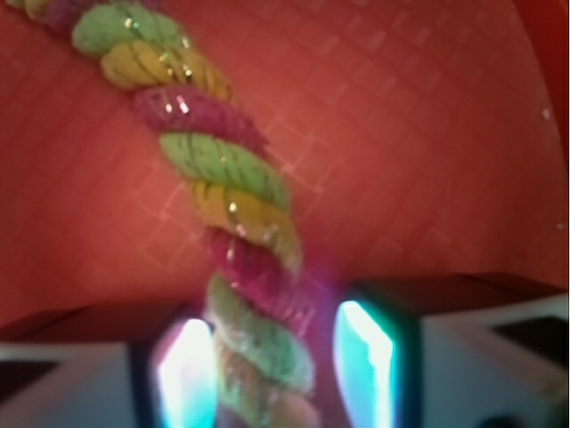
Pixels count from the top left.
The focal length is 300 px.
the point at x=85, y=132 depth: 0.065 m
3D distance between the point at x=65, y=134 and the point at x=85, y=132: 0.005 m
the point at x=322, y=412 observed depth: 0.066 m
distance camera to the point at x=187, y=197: 0.066 m
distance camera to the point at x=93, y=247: 0.065 m
